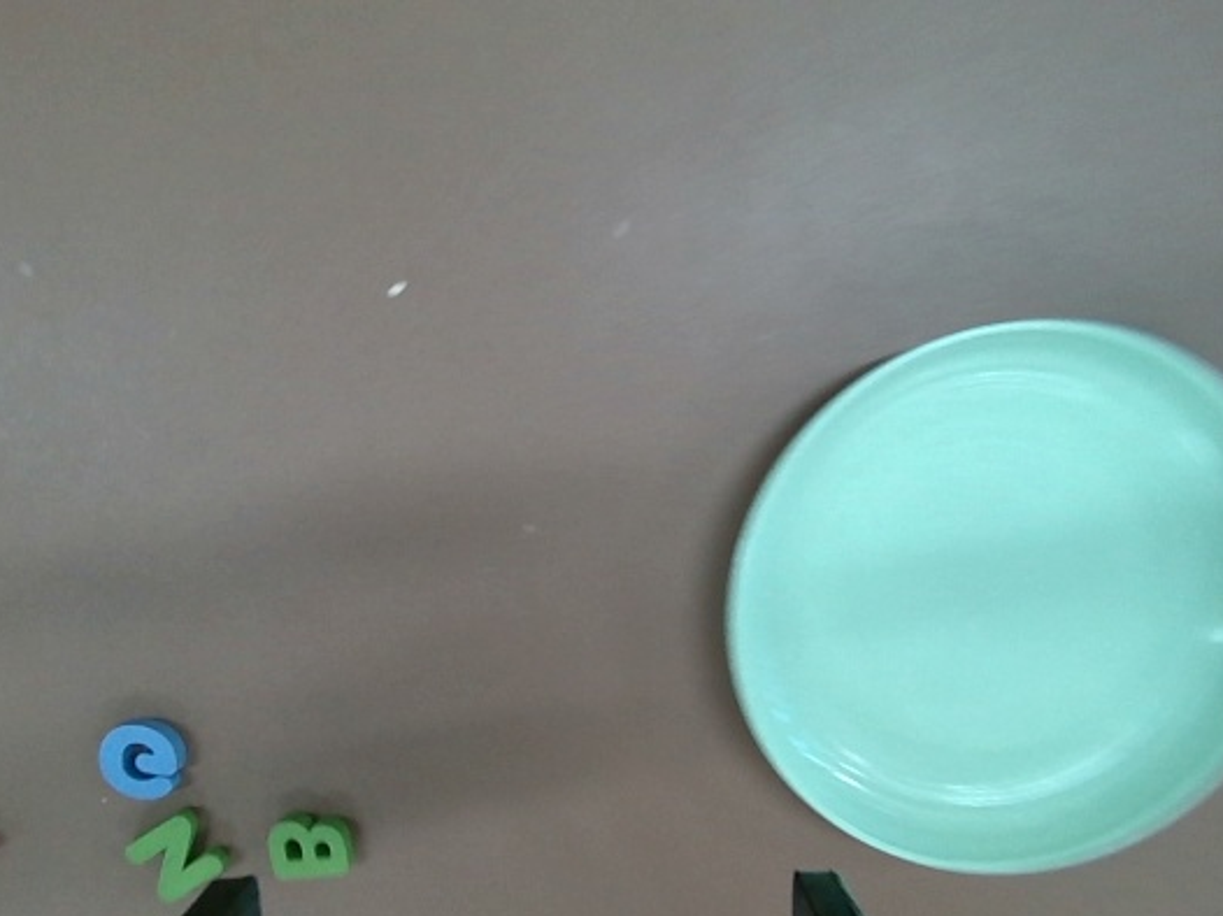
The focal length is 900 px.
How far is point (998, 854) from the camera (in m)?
0.336
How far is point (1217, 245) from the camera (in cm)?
31.0
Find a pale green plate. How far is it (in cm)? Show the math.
Pixel: (1026, 596)
Edge pixels: (1020, 321), (1020, 872)
Size in pixels = 872 − 321 = 551 px
Physical size ≈ 20.0 cm
Distance = focal length × physical size / size in pixels = 900 × 20.0 / 551 = 32.7 cm
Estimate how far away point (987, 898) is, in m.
0.363
